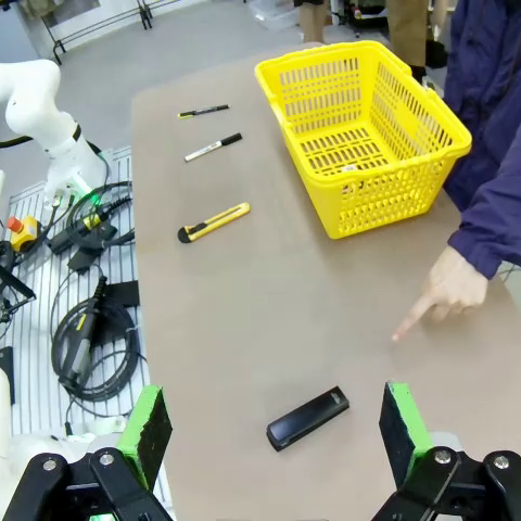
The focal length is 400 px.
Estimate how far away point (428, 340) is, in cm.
53.7
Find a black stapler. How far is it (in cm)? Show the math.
Location: (308, 419)
Opposite edges: (269, 441), (344, 395)
Size in the image = √((344 - 269)² + (441 - 395)²) = 88 px
Real size ≈ 11.9 cm
Distance from the camera = focal length · real size / size in the image = 400 · 11.9 / 88 = 54.1 cm
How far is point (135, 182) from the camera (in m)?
0.883
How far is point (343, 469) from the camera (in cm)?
48.4
